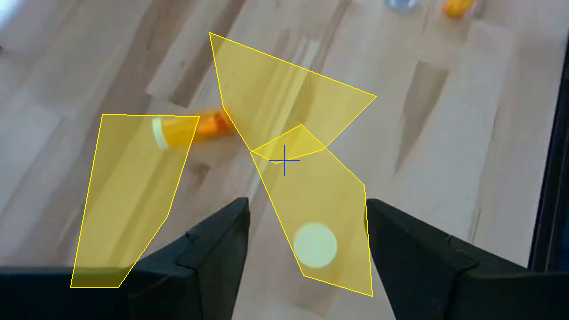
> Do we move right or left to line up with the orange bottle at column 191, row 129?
Pretty sure it's left.
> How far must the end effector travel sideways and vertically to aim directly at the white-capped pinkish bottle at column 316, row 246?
0.3 in to the right and 2.0 in down.
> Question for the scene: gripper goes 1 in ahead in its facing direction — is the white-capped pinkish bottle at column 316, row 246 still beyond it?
yes
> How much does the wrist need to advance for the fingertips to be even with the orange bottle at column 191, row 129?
The orange bottle at column 191, row 129: 5.4 in.
